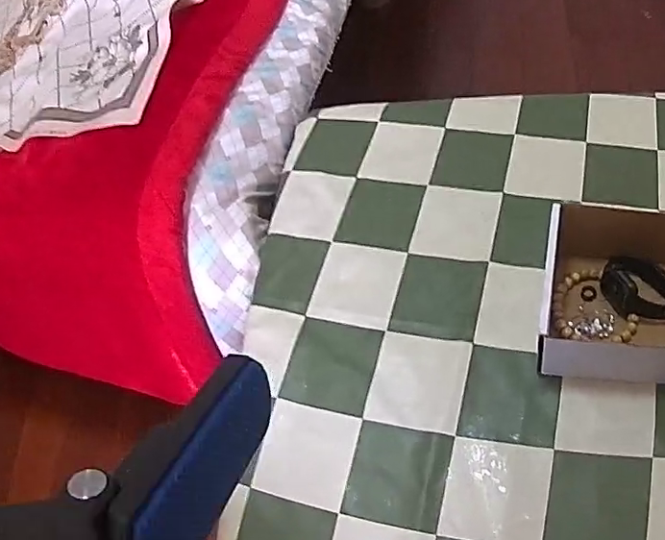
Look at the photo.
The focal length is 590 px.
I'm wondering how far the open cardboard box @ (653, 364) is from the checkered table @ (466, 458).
16.0 cm.
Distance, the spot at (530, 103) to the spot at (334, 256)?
27.9 cm.
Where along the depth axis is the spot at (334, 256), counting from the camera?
56.6 cm.
